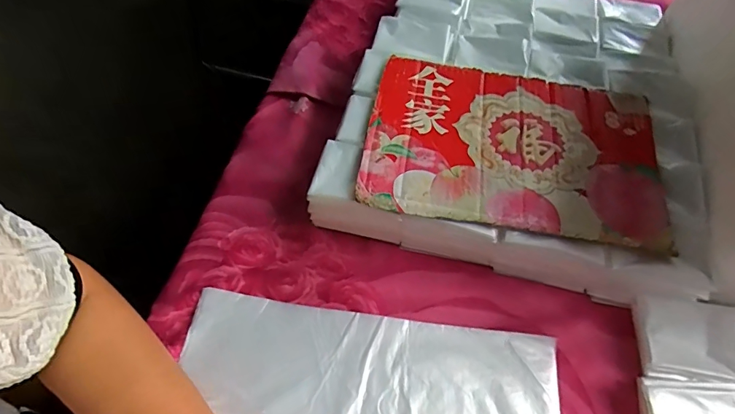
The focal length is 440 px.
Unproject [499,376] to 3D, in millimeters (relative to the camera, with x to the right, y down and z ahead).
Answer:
(109, 141, 364)

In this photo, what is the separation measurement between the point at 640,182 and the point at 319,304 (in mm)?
316

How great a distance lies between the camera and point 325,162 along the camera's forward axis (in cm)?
40.2

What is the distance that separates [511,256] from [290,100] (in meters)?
0.304

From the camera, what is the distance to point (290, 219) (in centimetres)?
43.2

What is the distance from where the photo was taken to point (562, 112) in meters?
0.445

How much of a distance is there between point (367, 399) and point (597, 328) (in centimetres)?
21.5

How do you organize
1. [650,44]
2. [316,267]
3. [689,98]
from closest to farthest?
[316,267] < [689,98] < [650,44]

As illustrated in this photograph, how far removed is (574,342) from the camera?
0.383 meters

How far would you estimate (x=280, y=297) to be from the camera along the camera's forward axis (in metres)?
0.388

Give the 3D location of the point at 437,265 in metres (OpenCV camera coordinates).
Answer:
(0.067, 0.056, 0.419)

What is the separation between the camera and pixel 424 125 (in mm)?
428

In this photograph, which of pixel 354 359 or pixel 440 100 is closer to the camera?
pixel 354 359

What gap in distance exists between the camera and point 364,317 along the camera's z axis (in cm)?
38.2

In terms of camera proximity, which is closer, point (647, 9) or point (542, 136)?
point (542, 136)

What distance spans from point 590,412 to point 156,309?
372 mm

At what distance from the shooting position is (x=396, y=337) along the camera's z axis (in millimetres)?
375

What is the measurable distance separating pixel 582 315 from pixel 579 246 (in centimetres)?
7.0

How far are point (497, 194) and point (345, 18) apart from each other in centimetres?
35.6

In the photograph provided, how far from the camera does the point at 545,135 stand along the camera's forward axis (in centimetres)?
43.0

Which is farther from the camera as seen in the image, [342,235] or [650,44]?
[650,44]

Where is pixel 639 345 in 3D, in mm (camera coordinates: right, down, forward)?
(231, 118, 372)

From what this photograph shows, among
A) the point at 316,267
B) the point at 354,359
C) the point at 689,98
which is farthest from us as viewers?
the point at 689,98
